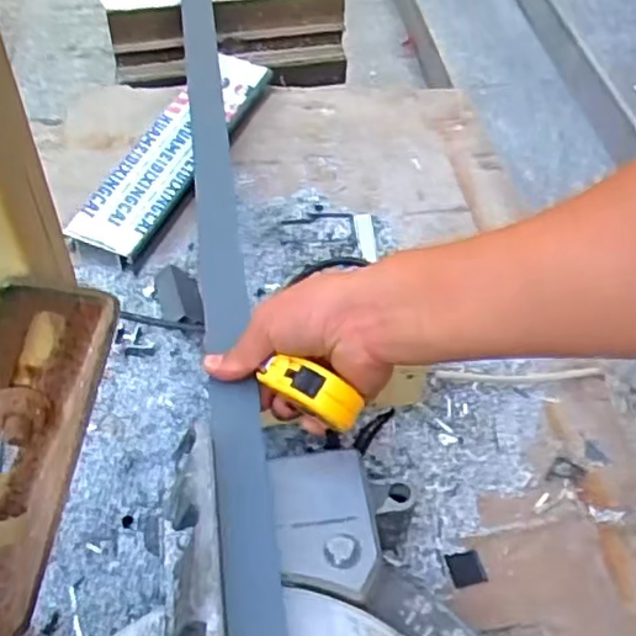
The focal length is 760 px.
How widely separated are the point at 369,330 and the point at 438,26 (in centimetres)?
206.2

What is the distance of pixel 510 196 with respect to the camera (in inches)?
33.71

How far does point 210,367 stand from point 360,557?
0.559 ft

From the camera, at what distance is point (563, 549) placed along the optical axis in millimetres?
596

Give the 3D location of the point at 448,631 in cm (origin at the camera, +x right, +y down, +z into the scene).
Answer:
(8.6, 20.8, 50.2)

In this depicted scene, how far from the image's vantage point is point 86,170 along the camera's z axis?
84.8cm

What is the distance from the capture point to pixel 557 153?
1.806 metres

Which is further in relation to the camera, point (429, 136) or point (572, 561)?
point (429, 136)

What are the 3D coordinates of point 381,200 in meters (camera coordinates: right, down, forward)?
(0.070, -0.130, 0.847)

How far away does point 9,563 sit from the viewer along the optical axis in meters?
0.214

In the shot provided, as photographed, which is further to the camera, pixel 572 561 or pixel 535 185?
pixel 535 185

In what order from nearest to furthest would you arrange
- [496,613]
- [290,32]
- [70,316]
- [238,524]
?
[70,316]
[238,524]
[496,613]
[290,32]

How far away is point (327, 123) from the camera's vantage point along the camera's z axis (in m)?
0.929

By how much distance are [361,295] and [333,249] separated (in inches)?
11.60

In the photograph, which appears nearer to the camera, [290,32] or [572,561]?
[572,561]

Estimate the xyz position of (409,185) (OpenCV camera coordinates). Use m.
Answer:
(0.103, -0.148, 0.859)

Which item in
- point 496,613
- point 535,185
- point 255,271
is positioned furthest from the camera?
point 535,185

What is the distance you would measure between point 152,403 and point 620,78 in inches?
62.95

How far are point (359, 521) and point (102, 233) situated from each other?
0.396 metres

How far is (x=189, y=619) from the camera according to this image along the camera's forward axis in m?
0.424

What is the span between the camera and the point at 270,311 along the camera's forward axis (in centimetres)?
52.9

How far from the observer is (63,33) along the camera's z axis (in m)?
2.524

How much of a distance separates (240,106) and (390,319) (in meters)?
0.503
